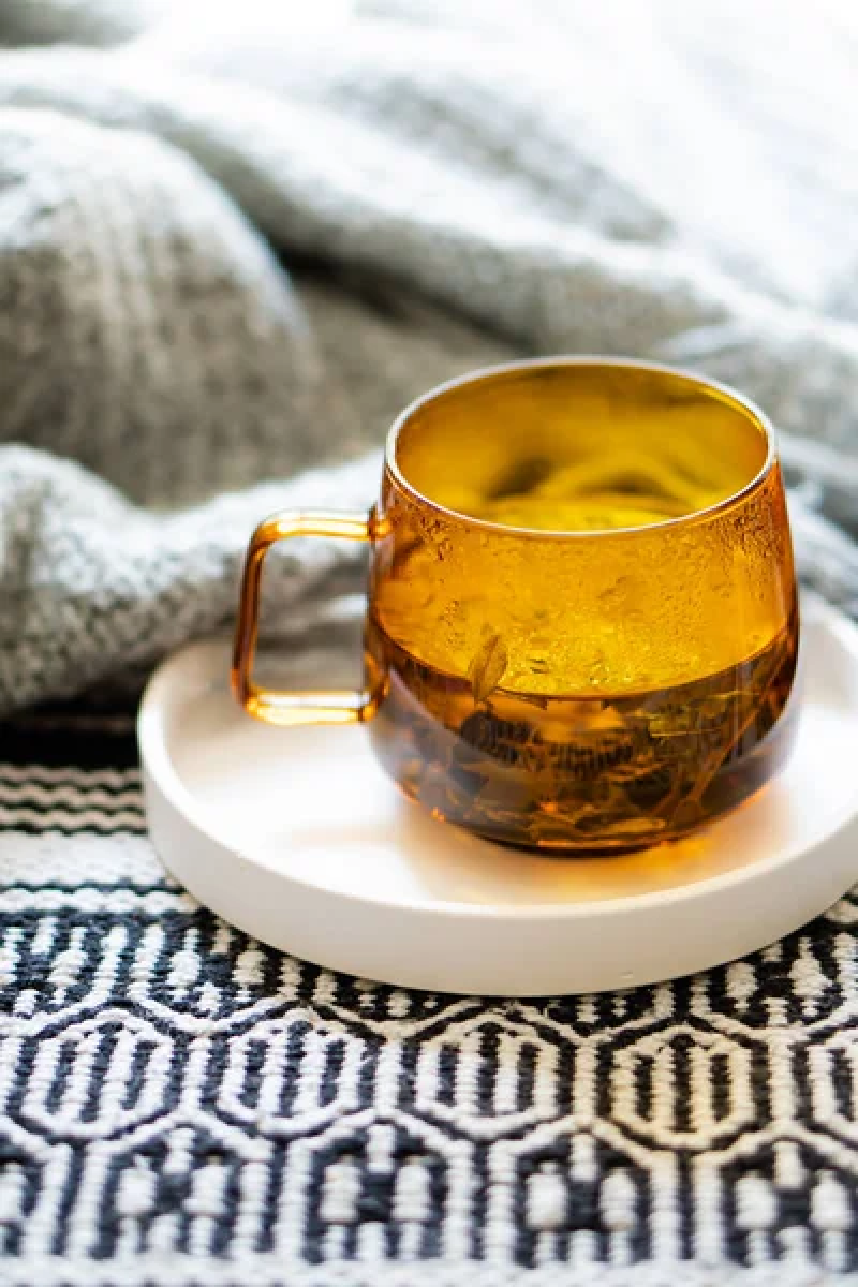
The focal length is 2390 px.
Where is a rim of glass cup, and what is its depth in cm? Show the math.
Position in the image: (586, 363)
Edges: (385, 445), (775, 445)
Apparent size = 775 − 385 = 390 px
Real size ≈ 8.3 cm
Distance from the camera = focal length × real size ÷ apparent size = 2390 × 8.3 ÷ 390 = 50.9 cm
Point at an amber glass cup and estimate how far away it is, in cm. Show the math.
Position in the image: (565, 603)
Edges: (333, 788), (771, 432)
Apparent size = √((771 − 333)² + (788 − 432)²) = 564 px
Real size ≈ 11.2 cm
Distance from the camera = focal length × real size ÷ apparent size = 2390 × 11.2 ÷ 564 = 47.5 cm
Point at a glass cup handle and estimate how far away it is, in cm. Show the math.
Position in the image: (249, 625)
Edges: (288, 726), (297, 511)
Apparent size = √((297 − 288)² + (726 − 511)²) = 215 px
Real size ≈ 4.6 cm
Distance from the camera = focal length × real size ÷ apparent size = 2390 × 4.6 ÷ 215 = 51.1 cm
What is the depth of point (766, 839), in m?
0.492
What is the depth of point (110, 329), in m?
0.592
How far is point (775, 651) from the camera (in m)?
0.480
